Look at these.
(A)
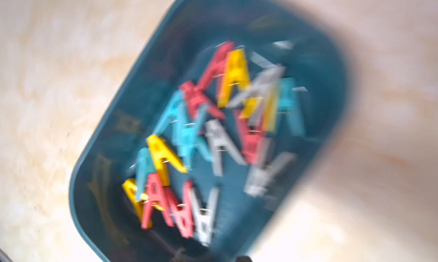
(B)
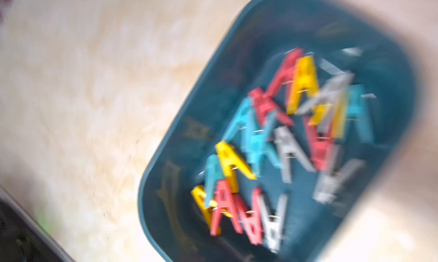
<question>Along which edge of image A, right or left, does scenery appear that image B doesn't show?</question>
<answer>right</answer>
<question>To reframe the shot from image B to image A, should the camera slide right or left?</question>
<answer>right</answer>
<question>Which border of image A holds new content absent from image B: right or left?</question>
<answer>right</answer>
